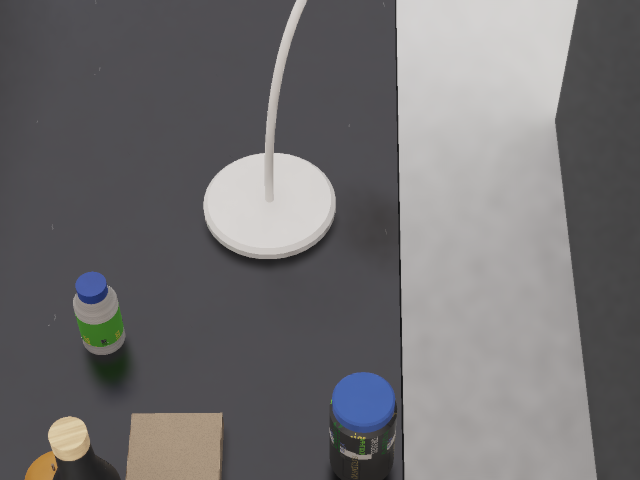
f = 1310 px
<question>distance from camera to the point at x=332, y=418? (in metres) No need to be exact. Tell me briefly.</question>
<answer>Its depth is about 1.2 m.</answer>
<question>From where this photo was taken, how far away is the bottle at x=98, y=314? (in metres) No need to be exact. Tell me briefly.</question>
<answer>1.3 m from the camera.</answer>
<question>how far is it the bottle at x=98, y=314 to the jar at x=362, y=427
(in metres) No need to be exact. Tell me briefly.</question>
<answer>About 0.3 m apart.</answer>
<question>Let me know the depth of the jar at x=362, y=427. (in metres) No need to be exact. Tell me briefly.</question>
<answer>1.2 m or so.</answer>
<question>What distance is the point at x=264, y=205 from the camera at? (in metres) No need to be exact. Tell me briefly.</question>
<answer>I'd estimate 1.4 m.</answer>
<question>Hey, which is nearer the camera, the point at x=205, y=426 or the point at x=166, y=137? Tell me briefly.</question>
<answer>Pretty sure it's the point at x=205, y=426.</answer>
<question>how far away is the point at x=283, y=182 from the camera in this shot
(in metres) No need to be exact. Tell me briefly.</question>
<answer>Its depth is about 1.5 m.</answer>
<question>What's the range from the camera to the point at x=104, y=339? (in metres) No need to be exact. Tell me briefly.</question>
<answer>The depth is 1.3 m.</answer>
